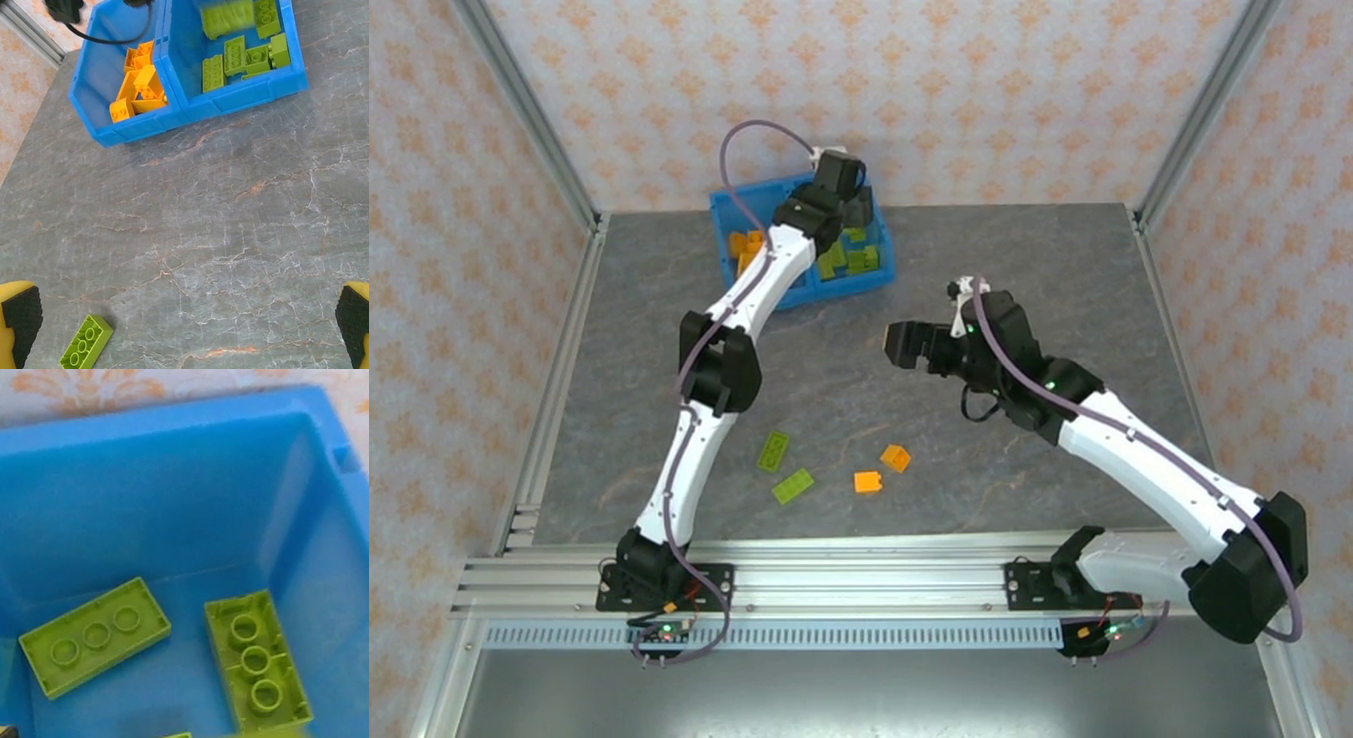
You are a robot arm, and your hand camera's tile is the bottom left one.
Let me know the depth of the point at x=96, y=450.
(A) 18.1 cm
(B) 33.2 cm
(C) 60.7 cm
A

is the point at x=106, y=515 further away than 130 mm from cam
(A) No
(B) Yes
B

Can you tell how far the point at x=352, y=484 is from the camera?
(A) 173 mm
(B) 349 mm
A

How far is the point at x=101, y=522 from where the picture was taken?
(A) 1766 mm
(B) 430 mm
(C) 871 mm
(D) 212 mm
D

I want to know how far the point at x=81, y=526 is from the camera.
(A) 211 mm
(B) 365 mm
A

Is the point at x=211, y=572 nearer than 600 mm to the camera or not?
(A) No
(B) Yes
B

